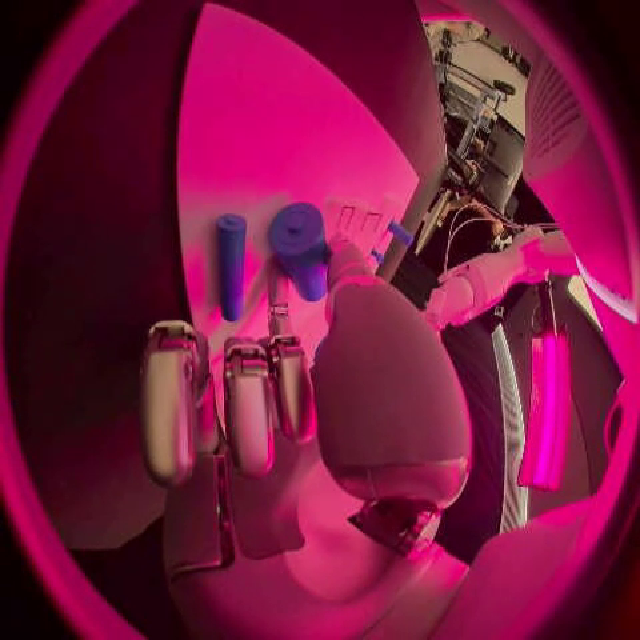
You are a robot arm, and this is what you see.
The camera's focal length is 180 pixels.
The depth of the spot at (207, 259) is 84mm.
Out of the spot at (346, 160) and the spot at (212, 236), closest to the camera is the spot at (212, 236).
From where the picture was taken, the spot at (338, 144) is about 102mm away.
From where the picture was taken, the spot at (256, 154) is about 71mm away.
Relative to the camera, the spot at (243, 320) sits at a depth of 137mm.
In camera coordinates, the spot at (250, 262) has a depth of 110mm.
